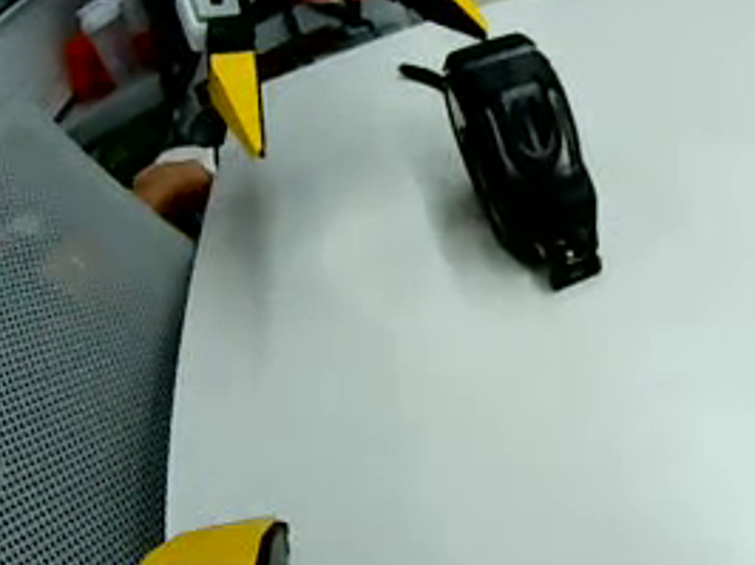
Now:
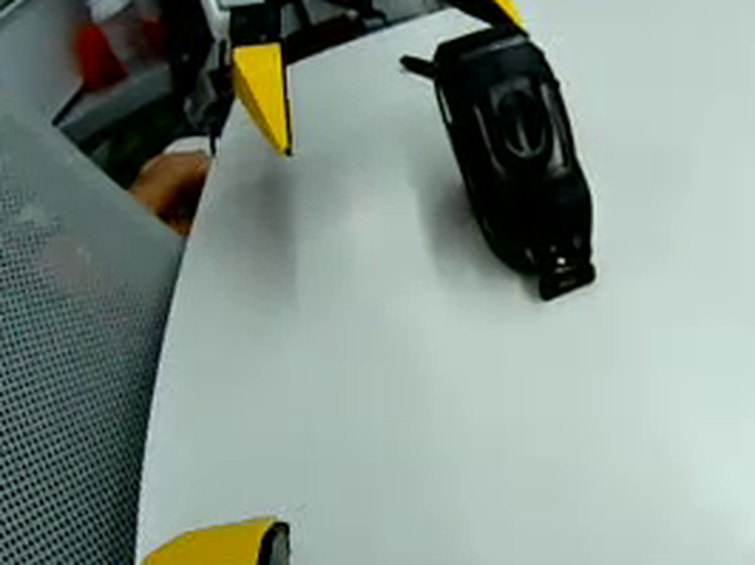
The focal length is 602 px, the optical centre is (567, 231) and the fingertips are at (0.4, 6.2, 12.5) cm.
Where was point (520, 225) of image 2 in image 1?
[530, 221]
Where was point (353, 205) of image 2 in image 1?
[361, 206]
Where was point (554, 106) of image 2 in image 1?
[561, 110]
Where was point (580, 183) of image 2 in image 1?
[585, 181]
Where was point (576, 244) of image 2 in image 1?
[583, 238]
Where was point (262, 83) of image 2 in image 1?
[238, 92]
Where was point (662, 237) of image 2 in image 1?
[660, 233]
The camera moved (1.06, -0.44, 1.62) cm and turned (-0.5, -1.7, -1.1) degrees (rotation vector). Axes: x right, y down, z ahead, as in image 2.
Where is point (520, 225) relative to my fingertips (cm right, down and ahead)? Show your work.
Match in image 1: (530, 221)
Lens distortion: small
With the camera's turn undone = (530, 221) rotated by (0.5, 1.7, 1.1) degrees = (548, 215)
Disparity in x = 548 - 520 = 28 px
Pixels from centre = 548 - 567 = -19 px
Depth = (focal length · move right - pixels from centre · move ahead) / disparity = (602 · 1.06 - (-19) · 1.62) / 28 = (638.12 - (-30.78)) / 28 = 668.9 / 28 = 23.9 cm
Right of the camera = (x - centre x) · depth / focal length = (520 - 567) · 23.9 / 602 = -1.9 cm
Down from the camera = (y - centre y) · depth / focal length = (225 - 231) · 23.9 / 602 = -0.2 cm
Offset = (right, down, depth) - fingertips = (-1.9, -0.2, 23.9) - (0.4, 6.2, 12.5) = (-2.3, -6.4, 11.4) cm
Between the fingers? no
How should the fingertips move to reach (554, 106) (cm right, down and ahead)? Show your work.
Match in image 1: (561, 110)
Lens distortion: small
With the camera's turn undone = (561, 110) rotated by (0.5, 1.7, 1.1) degrees = (581, 105)
Disparity in x = 581 - 554 = 27 px
Pixels from centre = 581 - 567 = 14 px
Depth = (focal length · move right - pixels from centre · move ahead) / disparity = (602 · 1.06 - 14 · 1.62) / 27 = (638.12 - 22.68) / 27 = 615.44 / 27 = 22.8 cm
Right of the camera = (x - centre x) · depth / focal length = (554 - 567) · 22.8 / 602 = -0.5 cm
Down from the camera = (y - centre y) · depth / focal length = (106 - 231) · 22.8 / 602 = -4.7 cm
Offset = (right, down, depth) - fingertips = (-0.5, -4.7, 22.8) - (0.4, 6.2, 12.5) = (-0.9, -10.9, 10.3) cm
Between the fingers? no
